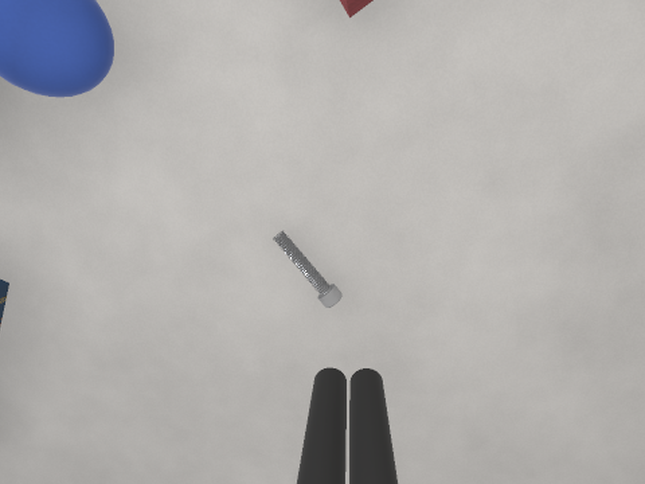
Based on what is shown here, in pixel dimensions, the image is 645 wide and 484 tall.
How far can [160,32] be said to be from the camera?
14.4 centimetres

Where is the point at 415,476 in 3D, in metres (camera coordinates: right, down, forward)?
(0.048, 0.120, 0.191)

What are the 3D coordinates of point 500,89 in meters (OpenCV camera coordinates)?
(0.065, -0.056, 0.134)

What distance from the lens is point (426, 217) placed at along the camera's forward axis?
0.497 ft

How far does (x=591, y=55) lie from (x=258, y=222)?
13.8cm

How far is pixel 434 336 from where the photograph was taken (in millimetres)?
167

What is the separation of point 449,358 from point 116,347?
15.9 cm

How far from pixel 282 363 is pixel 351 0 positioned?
15.0 cm

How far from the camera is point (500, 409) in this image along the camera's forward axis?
0.174 m

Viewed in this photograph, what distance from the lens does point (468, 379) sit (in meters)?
0.171

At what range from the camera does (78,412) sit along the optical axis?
204mm

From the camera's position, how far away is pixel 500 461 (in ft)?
0.598

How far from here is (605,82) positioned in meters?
0.129

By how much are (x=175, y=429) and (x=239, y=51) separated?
18.4 cm
